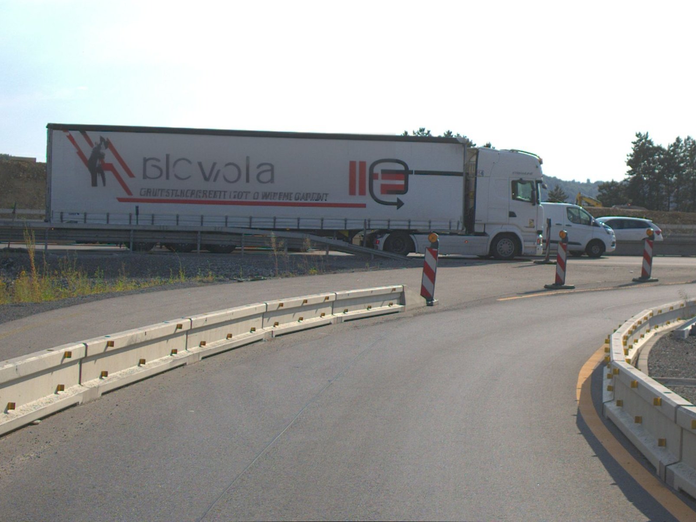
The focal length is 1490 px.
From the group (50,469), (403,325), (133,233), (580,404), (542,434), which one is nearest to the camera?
(50,469)

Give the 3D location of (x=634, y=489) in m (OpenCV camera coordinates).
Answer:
(1.82, 1.43, 9.45)

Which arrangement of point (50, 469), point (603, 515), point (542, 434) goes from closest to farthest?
point (603, 515)
point (50, 469)
point (542, 434)

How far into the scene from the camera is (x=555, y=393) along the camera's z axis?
51.1 ft

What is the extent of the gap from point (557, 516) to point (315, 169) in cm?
4039

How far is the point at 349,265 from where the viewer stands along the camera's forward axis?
1722 inches

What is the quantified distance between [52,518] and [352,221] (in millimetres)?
41173

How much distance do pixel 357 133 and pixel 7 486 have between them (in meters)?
40.6

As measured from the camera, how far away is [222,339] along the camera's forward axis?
59.0ft

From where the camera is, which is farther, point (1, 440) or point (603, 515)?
point (1, 440)

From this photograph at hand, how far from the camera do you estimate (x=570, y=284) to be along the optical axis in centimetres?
3824

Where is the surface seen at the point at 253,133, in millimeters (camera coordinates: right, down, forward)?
(-3038, -4073, 47962)

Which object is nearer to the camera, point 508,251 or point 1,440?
point 1,440

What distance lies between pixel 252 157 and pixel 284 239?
150 inches

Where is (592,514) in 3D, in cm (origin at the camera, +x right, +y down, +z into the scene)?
(140, 144, 853)

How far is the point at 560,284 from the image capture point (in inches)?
1504

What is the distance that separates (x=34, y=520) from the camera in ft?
25.7

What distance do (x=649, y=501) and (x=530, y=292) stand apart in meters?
27.0

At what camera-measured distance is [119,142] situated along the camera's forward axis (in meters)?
47.2

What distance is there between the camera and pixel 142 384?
14.4 metres

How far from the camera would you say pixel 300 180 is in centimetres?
4841

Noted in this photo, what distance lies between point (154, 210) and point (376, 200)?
287 inches

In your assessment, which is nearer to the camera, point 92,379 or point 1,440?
point 1,440
